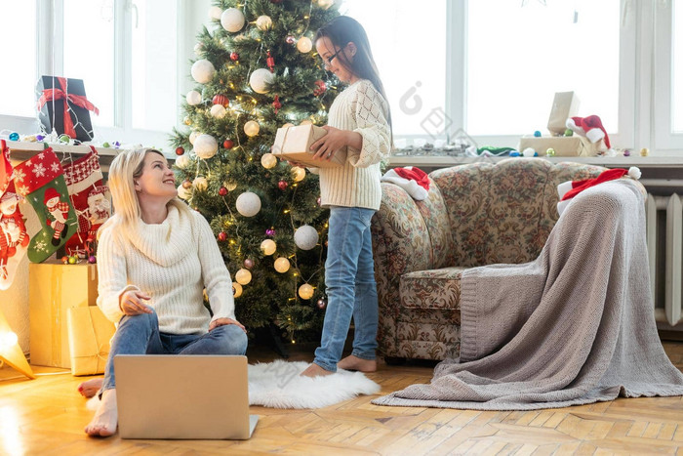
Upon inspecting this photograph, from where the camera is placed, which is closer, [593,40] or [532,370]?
[532,370]

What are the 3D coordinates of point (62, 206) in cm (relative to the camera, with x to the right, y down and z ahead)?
(-104, -8, 289)

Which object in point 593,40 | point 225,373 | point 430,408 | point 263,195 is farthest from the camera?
point 593,40

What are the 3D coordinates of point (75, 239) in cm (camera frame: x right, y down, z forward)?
(-104, 5, 303)

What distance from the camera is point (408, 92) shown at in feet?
12.8

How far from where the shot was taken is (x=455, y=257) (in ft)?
10.5

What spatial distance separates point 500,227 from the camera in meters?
3.15

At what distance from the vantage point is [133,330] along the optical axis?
6.75ft

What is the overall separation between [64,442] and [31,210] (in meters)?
1.40

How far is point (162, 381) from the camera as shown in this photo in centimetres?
179

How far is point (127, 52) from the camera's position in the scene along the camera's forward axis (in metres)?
3.70

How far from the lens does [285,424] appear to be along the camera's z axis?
201 cm

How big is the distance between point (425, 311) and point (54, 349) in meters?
1.36

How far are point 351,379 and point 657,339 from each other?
1.01 meters

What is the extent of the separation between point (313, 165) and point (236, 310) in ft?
2.57

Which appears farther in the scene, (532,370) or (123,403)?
(532,370)

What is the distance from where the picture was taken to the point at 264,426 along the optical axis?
1.99 m

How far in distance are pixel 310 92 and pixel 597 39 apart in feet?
5.07

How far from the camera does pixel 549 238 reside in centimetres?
257

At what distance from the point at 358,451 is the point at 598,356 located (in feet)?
3.13

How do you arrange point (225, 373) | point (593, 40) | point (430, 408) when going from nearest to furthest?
point (225, 373), point (430, 408), point (593, 40)

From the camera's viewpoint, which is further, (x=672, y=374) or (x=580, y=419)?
(x=672, y=374)

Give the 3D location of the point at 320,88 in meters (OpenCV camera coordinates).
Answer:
(-0.08, -0.53, 2.93)
